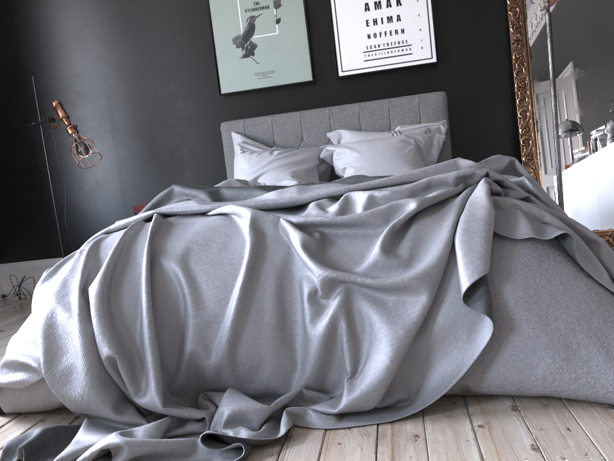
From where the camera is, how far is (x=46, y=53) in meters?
4.97

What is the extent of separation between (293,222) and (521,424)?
999 mm

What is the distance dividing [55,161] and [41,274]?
3.39 ft

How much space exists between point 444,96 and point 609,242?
5.34ft

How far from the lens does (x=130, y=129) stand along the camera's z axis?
195 inches

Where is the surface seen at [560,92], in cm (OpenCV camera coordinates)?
(188, -102, 432)

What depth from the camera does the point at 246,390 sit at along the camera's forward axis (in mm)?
1989

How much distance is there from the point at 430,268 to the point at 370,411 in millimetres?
502

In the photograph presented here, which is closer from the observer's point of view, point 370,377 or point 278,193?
point 370,377

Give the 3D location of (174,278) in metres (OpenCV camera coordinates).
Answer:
(-0.48, 0.17, 2.09)

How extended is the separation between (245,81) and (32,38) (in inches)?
76.0

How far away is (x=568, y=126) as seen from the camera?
432cm

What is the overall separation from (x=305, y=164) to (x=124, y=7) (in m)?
2.16

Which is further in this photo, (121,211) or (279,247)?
(121,211)

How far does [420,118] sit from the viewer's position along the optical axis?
14.5ft

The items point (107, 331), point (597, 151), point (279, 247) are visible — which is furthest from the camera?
point (597, 151)

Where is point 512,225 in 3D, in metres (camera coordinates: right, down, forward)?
(0.70, -0.02, 1.98)

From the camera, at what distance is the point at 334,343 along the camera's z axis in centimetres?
191

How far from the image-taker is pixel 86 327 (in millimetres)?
1968

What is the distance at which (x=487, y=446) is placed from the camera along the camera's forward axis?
1.56 meters

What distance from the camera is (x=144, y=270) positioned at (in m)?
2.07

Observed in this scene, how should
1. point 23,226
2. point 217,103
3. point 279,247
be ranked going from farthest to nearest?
point 23,226 > point 217,103 > point 279,247

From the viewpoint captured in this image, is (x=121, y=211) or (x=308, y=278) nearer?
(x=308, y=278)
